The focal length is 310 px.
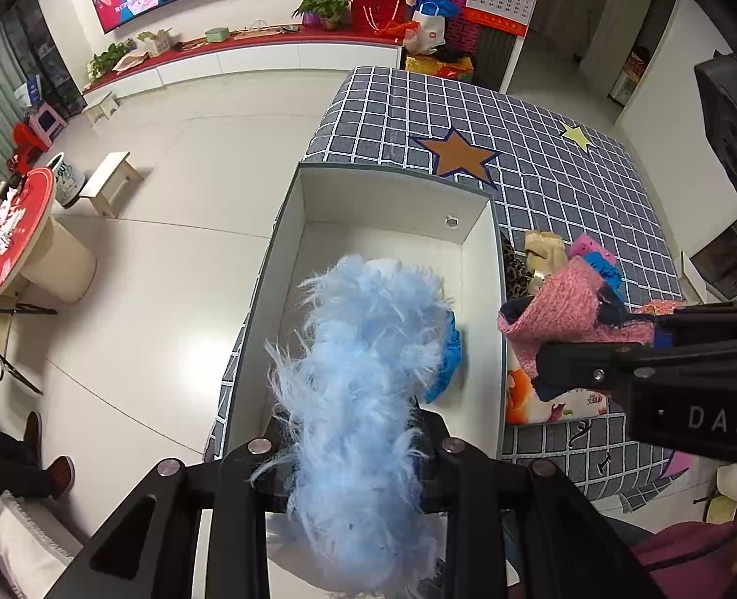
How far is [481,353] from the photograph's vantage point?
267 millimetres

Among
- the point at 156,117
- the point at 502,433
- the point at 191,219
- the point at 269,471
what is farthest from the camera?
the point at 156,117

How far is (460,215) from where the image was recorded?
32.6cm

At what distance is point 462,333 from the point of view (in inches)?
12.76

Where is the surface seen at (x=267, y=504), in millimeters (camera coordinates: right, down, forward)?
(-25, 52, 63)

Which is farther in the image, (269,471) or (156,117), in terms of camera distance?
(156,117)

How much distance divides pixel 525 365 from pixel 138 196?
1.56 m

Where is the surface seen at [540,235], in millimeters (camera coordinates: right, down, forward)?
(227, -85, 353)

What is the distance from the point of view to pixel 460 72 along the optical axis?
126.0cm

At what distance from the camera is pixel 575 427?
28.4 centimetres

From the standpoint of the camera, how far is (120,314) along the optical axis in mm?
859

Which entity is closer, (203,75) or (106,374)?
(106,374)

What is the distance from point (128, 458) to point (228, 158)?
126.2 centimetres

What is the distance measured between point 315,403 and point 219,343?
0.89 metres

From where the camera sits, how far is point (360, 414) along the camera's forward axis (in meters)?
0.08

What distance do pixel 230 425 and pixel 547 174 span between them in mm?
577

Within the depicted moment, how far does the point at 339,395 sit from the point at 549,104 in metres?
2.43

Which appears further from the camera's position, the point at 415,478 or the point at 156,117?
the point at 156,117

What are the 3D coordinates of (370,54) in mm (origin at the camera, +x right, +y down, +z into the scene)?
(28, -1316, 1256)

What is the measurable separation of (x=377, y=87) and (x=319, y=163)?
36.7 cm

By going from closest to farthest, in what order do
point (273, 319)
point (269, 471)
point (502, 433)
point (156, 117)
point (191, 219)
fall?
point (269, 471), point (502, 433), point (273, 319), point (191, 219), point (156, 117)

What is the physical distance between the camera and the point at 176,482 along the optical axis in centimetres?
5.6

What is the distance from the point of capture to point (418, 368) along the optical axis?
0.10m
